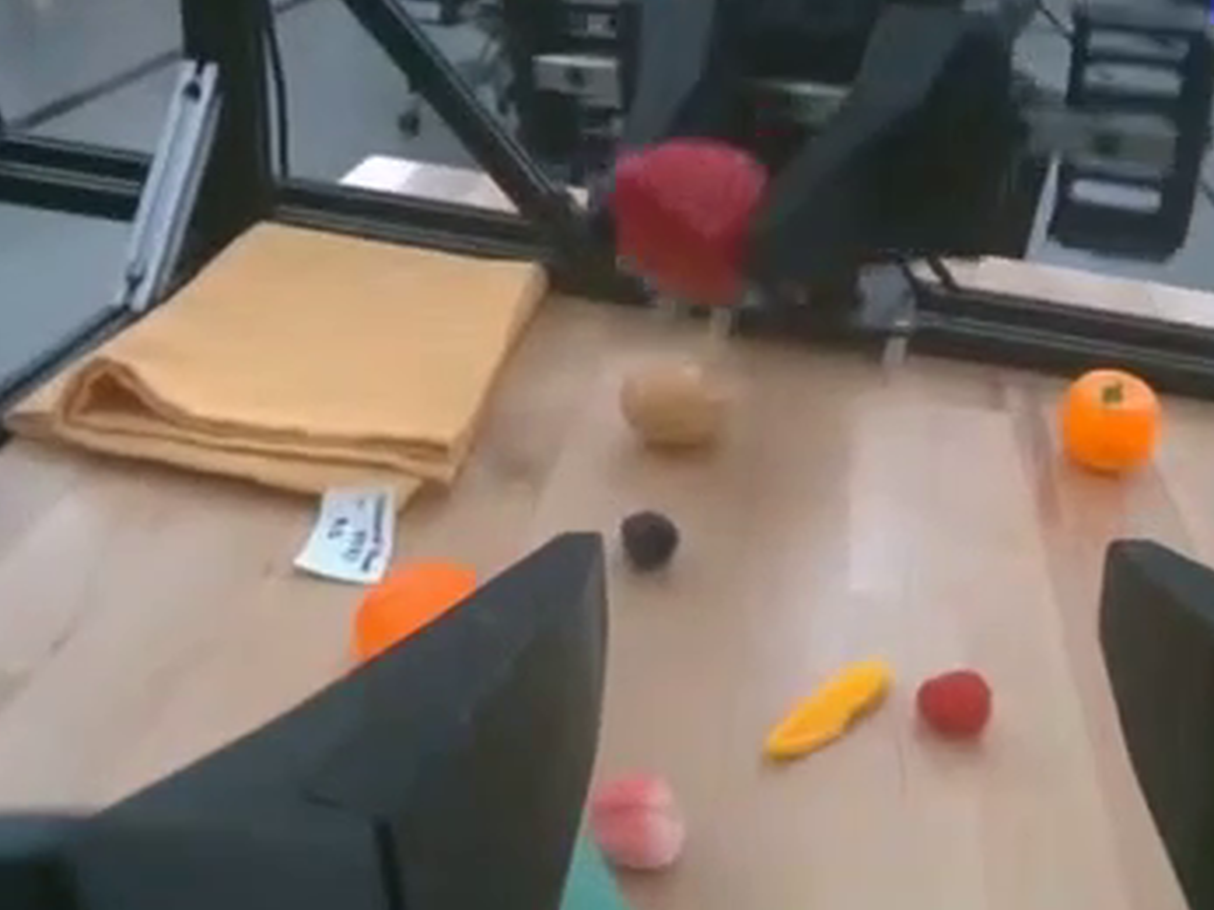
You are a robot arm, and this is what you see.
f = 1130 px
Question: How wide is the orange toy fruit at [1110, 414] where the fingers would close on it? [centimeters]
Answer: ~5.0 centimeters.

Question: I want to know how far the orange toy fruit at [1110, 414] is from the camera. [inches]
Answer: ~23.1 inches.

